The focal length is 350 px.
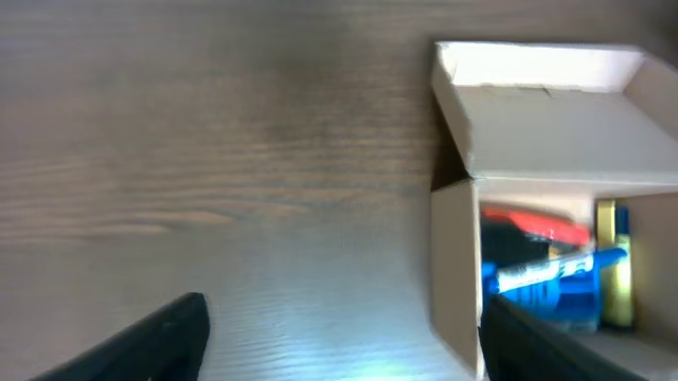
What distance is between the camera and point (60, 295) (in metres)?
0.307

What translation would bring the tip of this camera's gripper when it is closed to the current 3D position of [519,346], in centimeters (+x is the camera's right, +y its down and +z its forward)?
(3.9, 0.0, -2.2)

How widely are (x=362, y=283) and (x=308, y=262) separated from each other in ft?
0.179

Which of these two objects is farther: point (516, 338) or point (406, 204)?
point (406, 204)

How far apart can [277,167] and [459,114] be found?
170mm

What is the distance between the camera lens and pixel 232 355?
312 mm

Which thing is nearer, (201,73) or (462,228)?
(462,228)

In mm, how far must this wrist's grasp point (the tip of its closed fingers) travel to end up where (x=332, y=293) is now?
236

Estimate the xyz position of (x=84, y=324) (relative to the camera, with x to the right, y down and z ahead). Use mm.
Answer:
(-231, 120, 306)

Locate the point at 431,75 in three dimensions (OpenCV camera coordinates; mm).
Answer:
(91, -117, 347)

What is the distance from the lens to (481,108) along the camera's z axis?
29.0 cm

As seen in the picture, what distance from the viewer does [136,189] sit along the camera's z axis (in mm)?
319

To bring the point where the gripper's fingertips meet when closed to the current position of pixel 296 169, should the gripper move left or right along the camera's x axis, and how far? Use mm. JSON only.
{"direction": "left", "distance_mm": 43}

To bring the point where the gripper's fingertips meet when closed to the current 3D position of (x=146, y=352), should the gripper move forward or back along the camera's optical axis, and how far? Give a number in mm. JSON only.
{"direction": "back", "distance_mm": 28}

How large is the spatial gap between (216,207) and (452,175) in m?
0.230

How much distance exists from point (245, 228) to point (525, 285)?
0.259 meters

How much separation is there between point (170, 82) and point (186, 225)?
140mm

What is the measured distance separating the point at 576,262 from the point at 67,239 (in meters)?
0.458

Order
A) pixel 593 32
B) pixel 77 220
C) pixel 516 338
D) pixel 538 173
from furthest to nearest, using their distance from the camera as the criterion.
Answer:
1. pixel 593 32
2. pixel 77 220
3. pixel 538 173
4. pixel 516 338

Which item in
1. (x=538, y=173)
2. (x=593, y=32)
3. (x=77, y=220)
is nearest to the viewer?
(x=538, y=173)

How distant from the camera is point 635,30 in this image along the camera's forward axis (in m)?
0.367

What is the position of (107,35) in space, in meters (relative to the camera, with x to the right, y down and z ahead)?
(-0.227, -0.151, 0.329)

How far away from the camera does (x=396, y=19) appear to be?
350mm

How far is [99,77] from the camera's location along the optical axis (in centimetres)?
32.5

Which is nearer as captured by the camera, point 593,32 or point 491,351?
point 491,351

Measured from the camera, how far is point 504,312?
0.268ft

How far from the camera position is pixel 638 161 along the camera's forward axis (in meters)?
0.247
